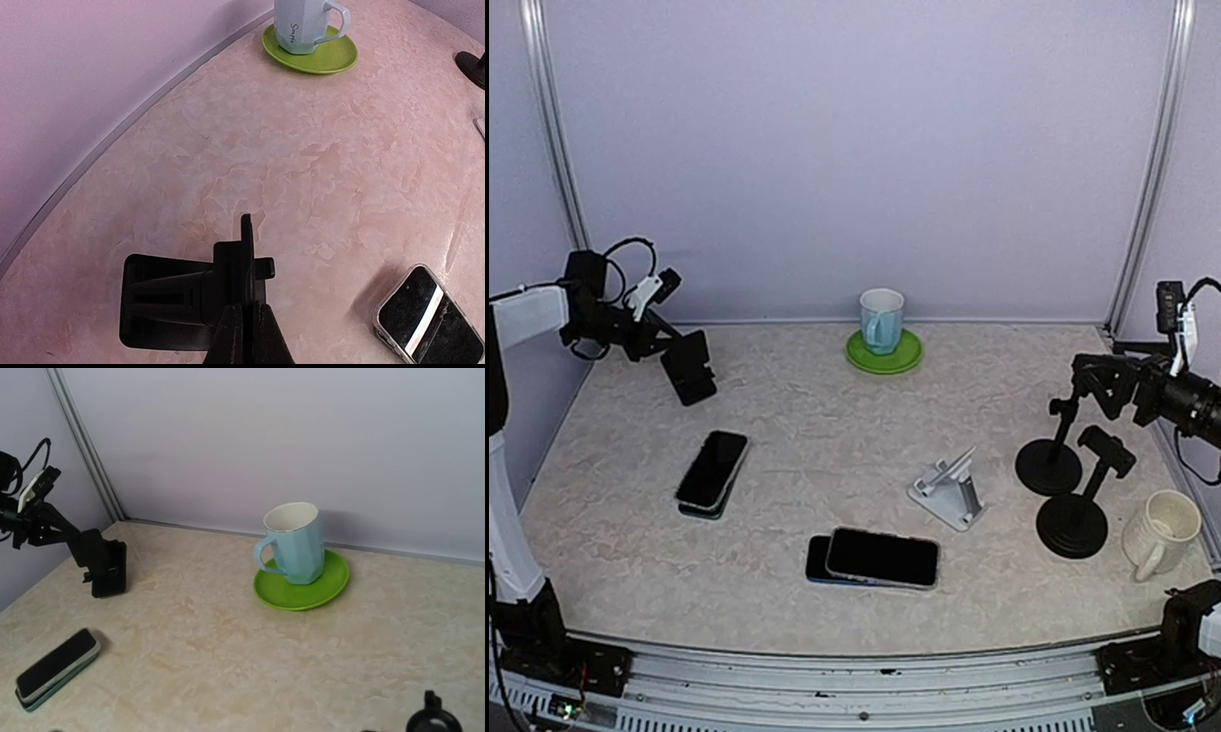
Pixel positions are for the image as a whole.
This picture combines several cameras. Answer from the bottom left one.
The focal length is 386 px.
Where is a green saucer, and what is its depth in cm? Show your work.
Position in the image: (333, 584)
Edge pixels: (258, 597), (349, 570)
Size in pixels = √((349 - 258)² + (597 - 570)²) = 95 px
Physical size ≈ 14.5 cm
Depth = focal length · physical size / size in pixels = 386 · 14.5 / 95 = 58.9 cm
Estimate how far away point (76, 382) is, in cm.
84.7
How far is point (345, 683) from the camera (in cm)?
43.6
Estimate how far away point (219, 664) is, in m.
0.515
